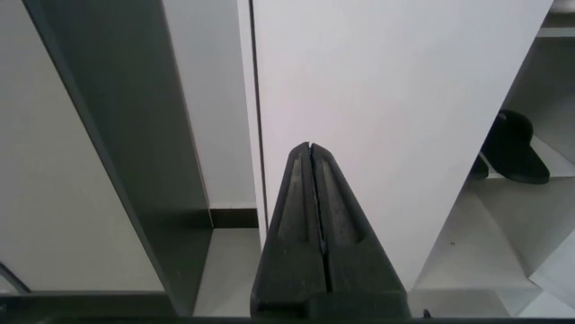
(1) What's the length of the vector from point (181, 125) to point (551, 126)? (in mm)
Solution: 648 mm.
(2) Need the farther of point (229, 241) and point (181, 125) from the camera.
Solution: Point (229, 241).
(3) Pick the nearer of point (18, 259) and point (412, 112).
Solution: Point (412, 112).
